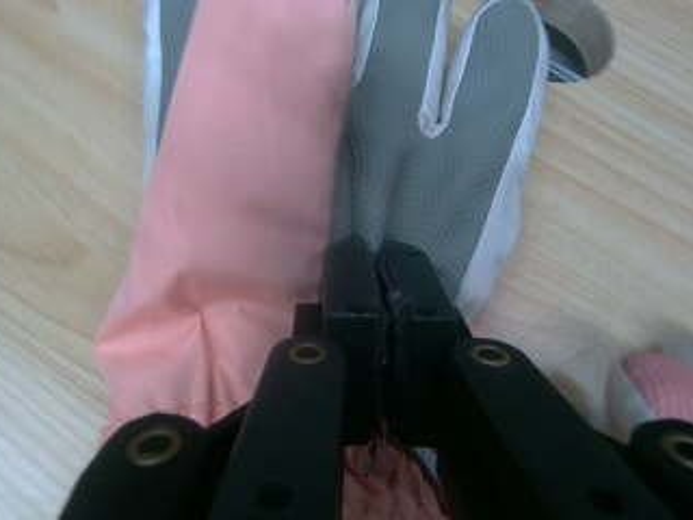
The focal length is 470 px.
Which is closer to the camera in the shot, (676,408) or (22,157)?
(676,408)

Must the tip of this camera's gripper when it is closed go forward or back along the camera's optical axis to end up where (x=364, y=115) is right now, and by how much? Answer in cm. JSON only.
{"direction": "forward", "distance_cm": 1.9}

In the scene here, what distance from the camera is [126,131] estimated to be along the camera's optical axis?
0.141 meters

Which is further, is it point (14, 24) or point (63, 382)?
point (14, 24)

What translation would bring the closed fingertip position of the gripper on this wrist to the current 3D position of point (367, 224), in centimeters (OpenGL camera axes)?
(0.2, 1.5, -0.2)

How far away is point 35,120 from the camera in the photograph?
0.455 feet

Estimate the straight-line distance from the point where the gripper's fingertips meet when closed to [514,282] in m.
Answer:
0.051

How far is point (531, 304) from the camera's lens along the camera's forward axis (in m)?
0.136

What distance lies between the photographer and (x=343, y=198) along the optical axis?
12.0 centimetres

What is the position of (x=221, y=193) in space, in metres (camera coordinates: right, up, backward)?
(-0.030, 0.016, -0.110)

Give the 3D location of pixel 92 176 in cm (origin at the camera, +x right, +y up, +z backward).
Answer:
(-7.5, 2.5, -13.4)

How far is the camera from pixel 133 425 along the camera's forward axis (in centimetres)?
5.9

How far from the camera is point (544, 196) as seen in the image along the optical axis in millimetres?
149

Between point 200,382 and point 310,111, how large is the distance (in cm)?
7.3

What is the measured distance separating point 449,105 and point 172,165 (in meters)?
0.077

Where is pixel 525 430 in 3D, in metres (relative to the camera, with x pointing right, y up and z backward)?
(0.021, -0.020, -0.056)

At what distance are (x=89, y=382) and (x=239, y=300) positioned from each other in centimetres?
4.2

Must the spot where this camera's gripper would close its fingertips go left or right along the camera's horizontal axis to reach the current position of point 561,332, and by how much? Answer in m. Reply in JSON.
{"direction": "right", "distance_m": 0.057}

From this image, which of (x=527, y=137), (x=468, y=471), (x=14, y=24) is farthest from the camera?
(x=14, y=24)

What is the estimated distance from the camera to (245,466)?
50mm

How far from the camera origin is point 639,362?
0.096 meters

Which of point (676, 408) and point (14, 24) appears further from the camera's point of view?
point (14, 24)

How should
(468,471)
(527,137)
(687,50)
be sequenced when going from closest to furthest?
(468,471) < (527,137) < (687,50)

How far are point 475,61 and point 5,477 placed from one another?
165 millimetres

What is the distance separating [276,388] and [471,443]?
2.8cm

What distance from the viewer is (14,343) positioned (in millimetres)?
116

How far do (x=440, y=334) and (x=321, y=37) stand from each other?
9.4 cm
